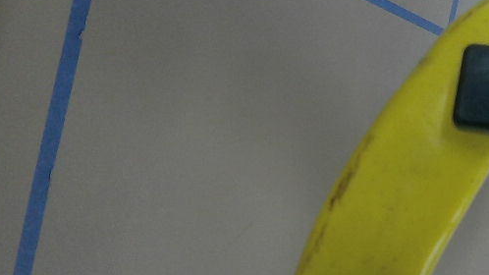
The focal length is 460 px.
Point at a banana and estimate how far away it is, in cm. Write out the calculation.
Position in the image: (408, 184)
Edges: (363, 139), (474, 197)
Span in the image = sqrt((474 - 363)**2 + (197 - 139)**2) = 125 px
Real span ~ 3.2 cm
Depth = focal length * real span / span in the image = 460 * 3.2 / 125 = 11.8 cm
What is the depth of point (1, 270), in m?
0.273
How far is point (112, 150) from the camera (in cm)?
30.5
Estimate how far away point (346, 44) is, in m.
0.431
